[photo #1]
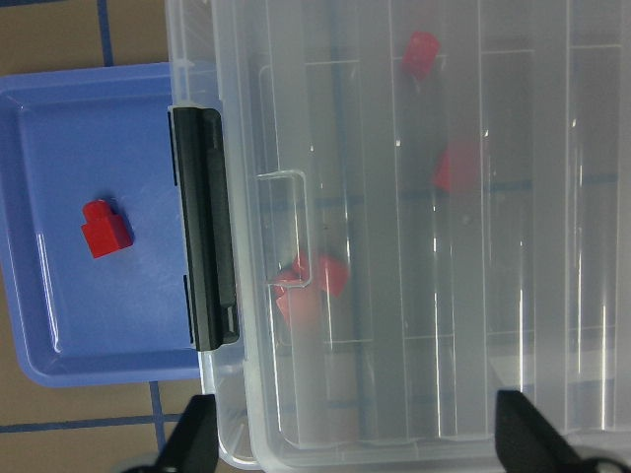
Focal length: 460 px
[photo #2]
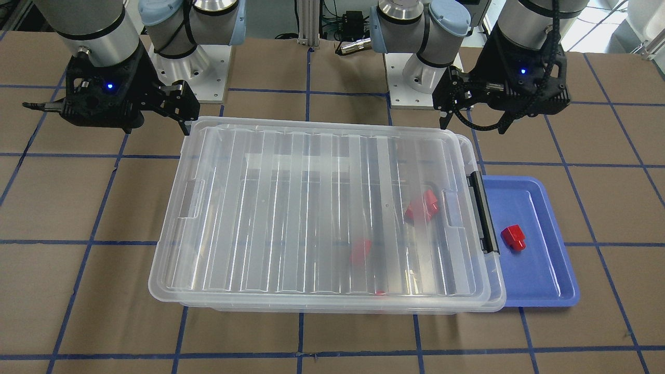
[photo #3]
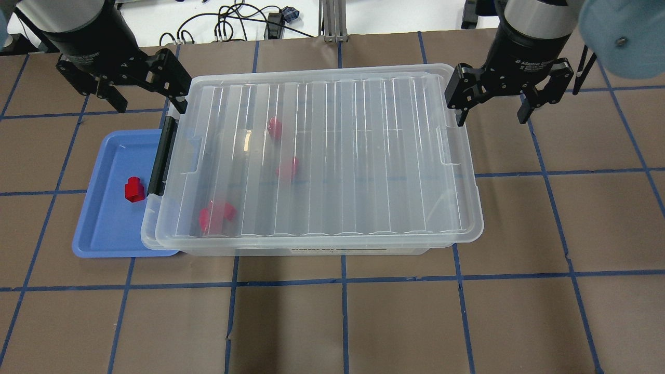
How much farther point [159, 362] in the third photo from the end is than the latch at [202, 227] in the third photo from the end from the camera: 18.8 cm.
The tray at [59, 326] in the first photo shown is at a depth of 51.6 cm.
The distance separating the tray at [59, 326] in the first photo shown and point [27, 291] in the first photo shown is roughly 5.4 cm.
